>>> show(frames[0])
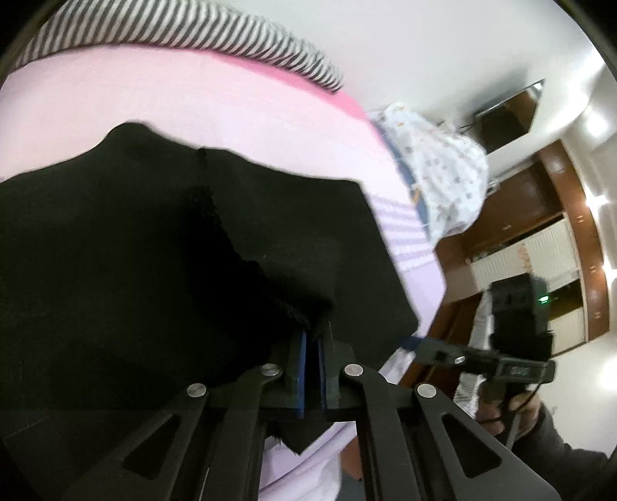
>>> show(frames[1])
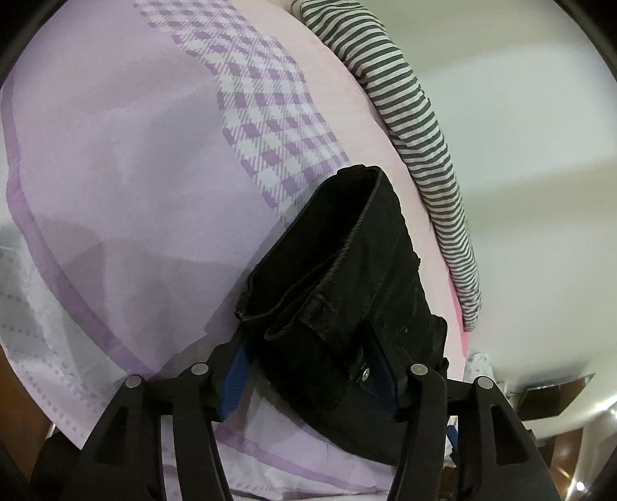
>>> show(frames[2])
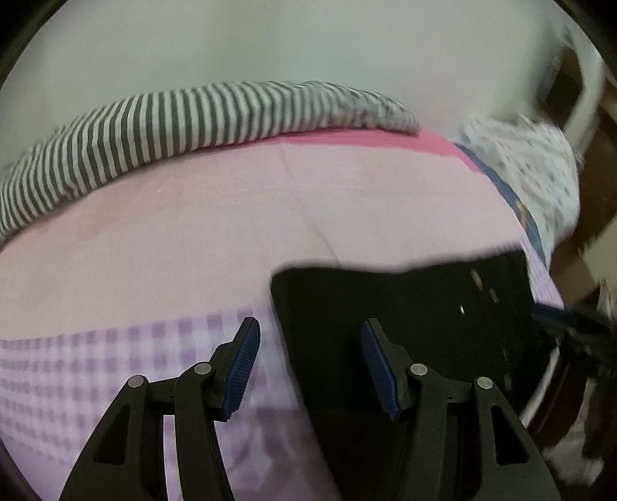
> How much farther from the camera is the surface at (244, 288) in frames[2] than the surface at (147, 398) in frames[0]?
11.0 cm
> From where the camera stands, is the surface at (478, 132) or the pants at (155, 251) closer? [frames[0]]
The pants at (155, 251)
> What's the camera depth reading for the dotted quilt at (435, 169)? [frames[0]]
Approximately 79.9 cm
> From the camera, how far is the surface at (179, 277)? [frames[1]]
Approximately 9.8 cm
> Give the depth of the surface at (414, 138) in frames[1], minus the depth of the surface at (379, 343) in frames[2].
23.4 cm
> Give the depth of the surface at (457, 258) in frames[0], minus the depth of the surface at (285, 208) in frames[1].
245.8 cm
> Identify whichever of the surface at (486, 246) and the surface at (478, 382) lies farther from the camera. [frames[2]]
The surface at (486, 246)
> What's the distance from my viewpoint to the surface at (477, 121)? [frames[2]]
Approximately 60.1 cm
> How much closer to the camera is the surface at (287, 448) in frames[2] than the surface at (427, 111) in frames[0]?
69.9 cm
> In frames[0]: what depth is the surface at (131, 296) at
Approximately 9.6 cm
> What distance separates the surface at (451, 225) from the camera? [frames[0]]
Approximately 85.0 cm
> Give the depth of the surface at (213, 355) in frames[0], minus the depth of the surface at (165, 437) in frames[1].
4.2 cm
